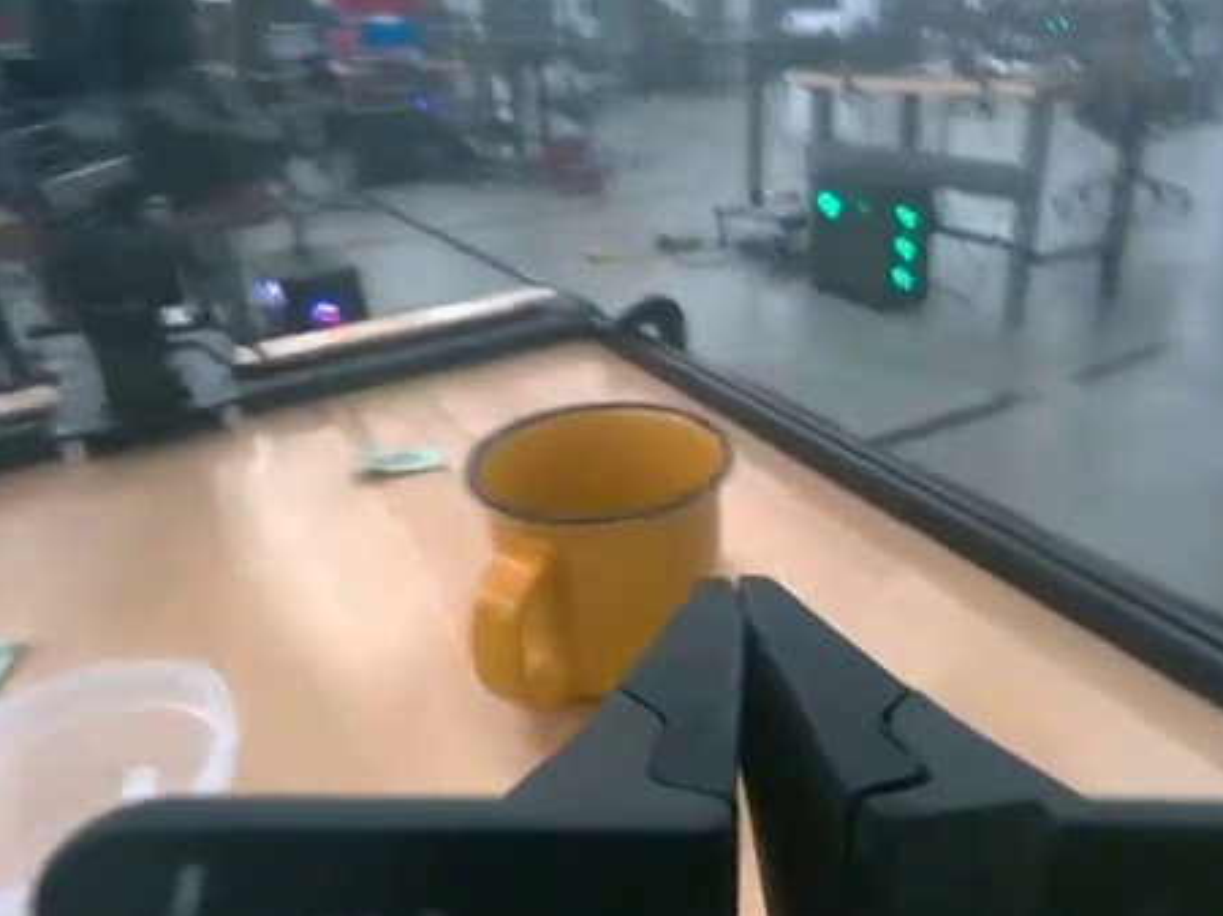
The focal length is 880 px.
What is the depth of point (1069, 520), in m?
2.212
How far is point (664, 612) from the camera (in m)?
0.354
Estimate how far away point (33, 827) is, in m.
0.314
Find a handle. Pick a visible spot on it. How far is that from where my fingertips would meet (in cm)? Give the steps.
Where the fingertips would meet: pixel (728, 638), depth ≈ 10.9 cm
Handle: pixel (520, 670), depth ≈ 32.8 cm
Ahead = object depth − fingertip depth = 32.8 − 10.9 = 21.9 cm
Right of the fingertips ≈ -5.6 cm
Down from the fingertips ≈ 4.9 cm
Straight-line distance = √(ahead² + right² + down²) = √(21.9² + (-5.6)² + 4.9²) = 23.1 cm
